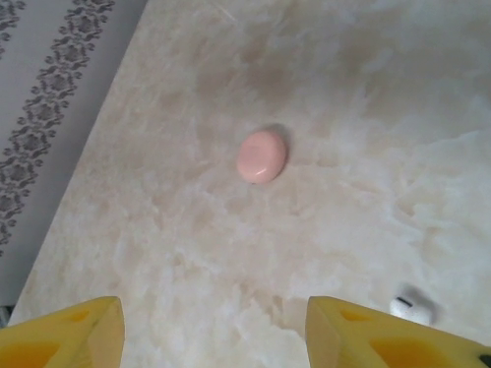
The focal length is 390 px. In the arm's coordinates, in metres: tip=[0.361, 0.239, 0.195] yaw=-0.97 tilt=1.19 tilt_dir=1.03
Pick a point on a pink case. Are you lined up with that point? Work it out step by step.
Pink case: pixel (262, 155)
Spot straight below the gripper: (459, 362)
Gap right in the image ~ -0.098 m
Gap up in the image ~ 0.167 m
Image right, in the arm's axes = (cos(yaw), sin(yaw)) = (cos(-0.97), sin(-0.97)) = (0.565, -0.825)
Image up, in the arm's axes = (-sin(yaw), cos(yaw)) = (0.825, 0.565)
Move = gap right * image right + gap up * image up = -0.098 * (0.565, -0.825) + 0.167 * (0.825, 0.565) = (0.082, 0.175) m
Goal = tip + move = (0.361, 0.239) + (0.082, 0.175) = (0.443, 0.414) m
Length of the move = sqrt(0.082**2 + 0.175**2) = 0.193 m
Lined up (within 0.02 m)? 0.193 >= 0.02, so no
